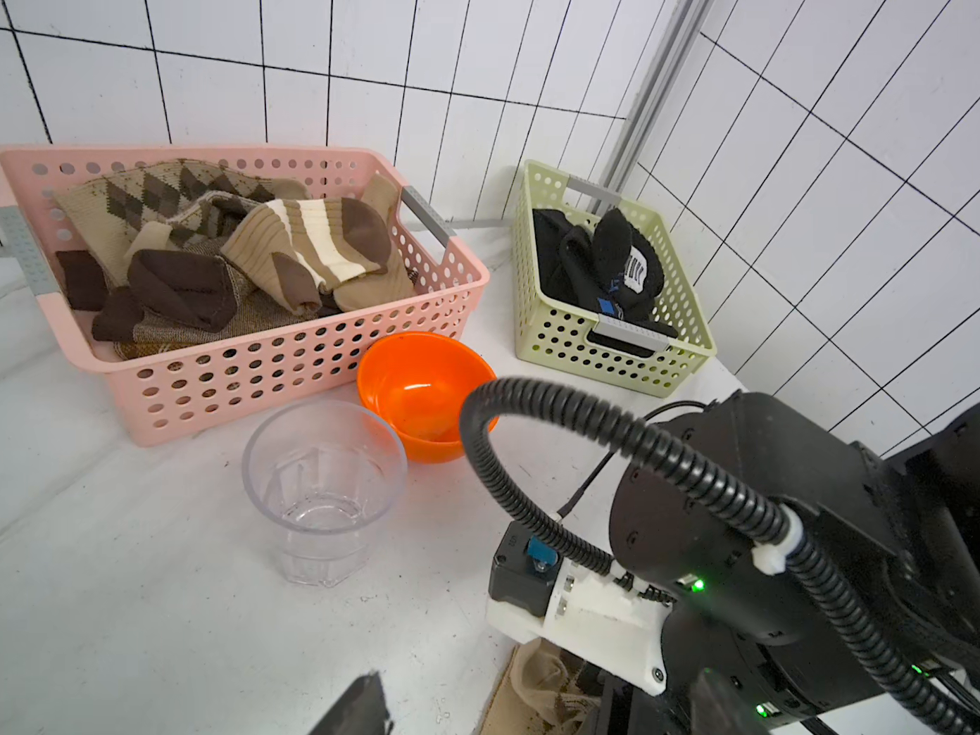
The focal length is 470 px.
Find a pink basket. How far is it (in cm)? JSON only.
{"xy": [181, 391], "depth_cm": 30.0}
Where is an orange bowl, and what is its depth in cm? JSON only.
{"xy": [421, 371], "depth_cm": 40.4}
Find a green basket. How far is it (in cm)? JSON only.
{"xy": [557, 341], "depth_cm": 48.8}
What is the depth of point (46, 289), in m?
0.267
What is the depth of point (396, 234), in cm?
48.7
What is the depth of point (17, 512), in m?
0.266
